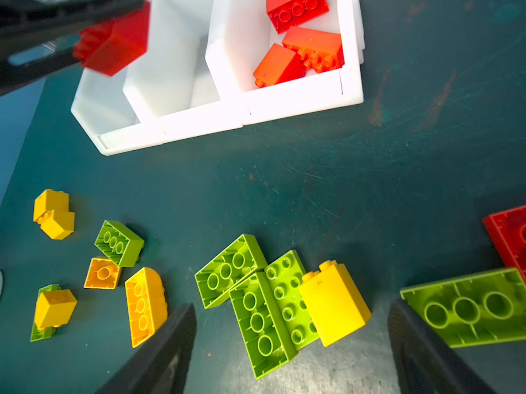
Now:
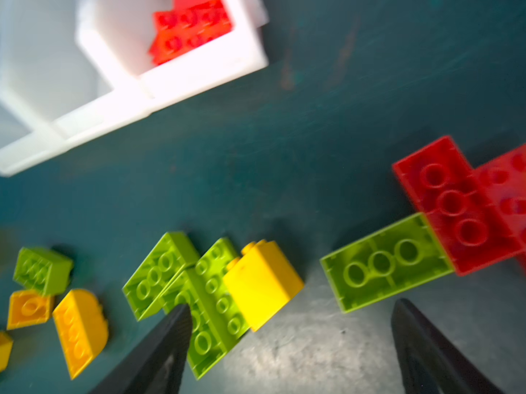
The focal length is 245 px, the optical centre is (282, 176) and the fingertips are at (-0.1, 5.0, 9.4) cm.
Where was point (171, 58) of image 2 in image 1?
[275, 83]
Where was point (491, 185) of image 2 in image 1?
out of view
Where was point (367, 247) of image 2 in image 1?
[451, 291]
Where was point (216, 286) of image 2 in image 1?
[283, 294]
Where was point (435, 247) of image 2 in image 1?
out of view
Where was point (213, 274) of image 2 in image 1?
[281, 282]
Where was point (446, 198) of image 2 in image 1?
out of view
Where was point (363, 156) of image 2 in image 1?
[449, 201]
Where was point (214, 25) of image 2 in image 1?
[321, 61]
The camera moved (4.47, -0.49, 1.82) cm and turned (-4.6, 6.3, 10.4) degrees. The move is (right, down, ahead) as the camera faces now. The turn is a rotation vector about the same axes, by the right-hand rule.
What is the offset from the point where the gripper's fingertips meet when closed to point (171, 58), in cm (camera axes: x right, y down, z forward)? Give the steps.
In image 1: (275, 83)
Lens distortion: small
With the camera's turn undone = (275, 83) rotated by (4.6, -6.3, -10.4) degrees = (228, 64)
Shift in x = 228 - 171 = 57 px
Pixels from centre = 228 - 282 = -54 px
Depth = (focal length · move right - pixels from centre · move ahead) / shift = (245 · 4.47 - (-54) · 1.82) / 57 = (1095.15 - (-98.28)) / 57 = 1193.43 / 57 = 20.9 cm
Right of the camera ≈ -9.5 cm
Down from the camera ≈ -9.4 cm
Offset = (right, down, depth) - fingertips = (-9.5, -9.4, 20.9) - (-0.1, 5.0, 9.4) = (-9.4, -14.4, 11.5) cm
Between the fingers? no
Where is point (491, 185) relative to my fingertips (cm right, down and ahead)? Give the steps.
In image 1: out of view, so can't triangulate
Depth ≈ 12.8 cm
Right of the camera = (x - centre x) · depth / focal length = (491 - 282) · 12.8 / 245 = 10.9 cm
Down from the camera = (y - centre y) · depth / focal length = (185 - 176) · 12.8 / 245 = 0.5 cm
Offset = (right, down, depth) - fingertips = (10.9, 0.5, 12.8) - (-0.1, 5.0, 9.4) = (11.0, -4.5, 3.4) cm
Between the fingers? no
